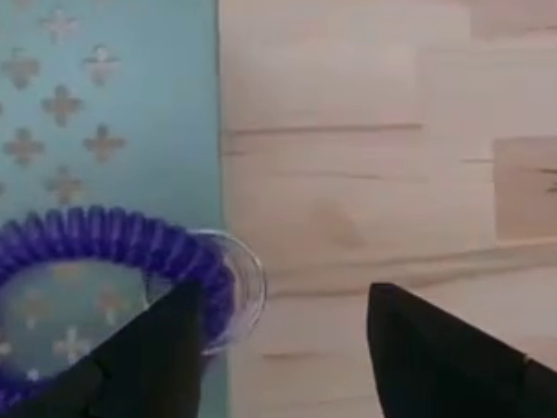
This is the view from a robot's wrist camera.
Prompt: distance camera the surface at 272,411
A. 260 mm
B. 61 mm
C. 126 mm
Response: A

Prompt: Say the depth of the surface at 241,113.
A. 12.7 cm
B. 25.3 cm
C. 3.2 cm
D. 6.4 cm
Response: B

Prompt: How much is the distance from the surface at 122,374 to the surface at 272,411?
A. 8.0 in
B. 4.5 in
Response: A

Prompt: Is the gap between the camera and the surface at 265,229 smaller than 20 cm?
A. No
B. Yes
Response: A

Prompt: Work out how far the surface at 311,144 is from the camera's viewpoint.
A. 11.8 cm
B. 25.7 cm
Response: B

